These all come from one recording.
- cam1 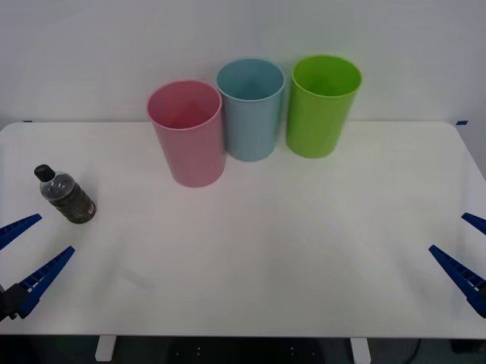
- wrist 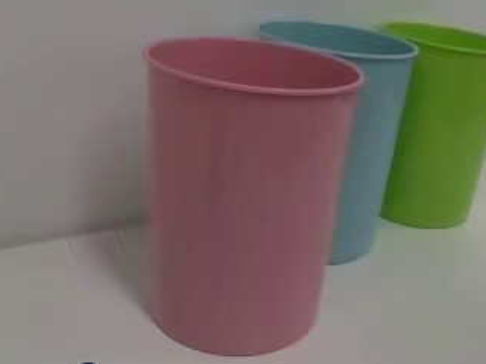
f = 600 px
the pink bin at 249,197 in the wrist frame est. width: 142 millimeters
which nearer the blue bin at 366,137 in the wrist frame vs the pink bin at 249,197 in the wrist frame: The pink bin
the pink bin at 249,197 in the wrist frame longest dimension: 270 millimeters
